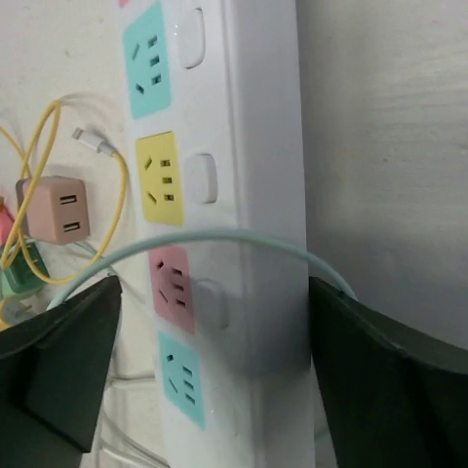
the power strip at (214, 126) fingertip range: 63 millimeters.
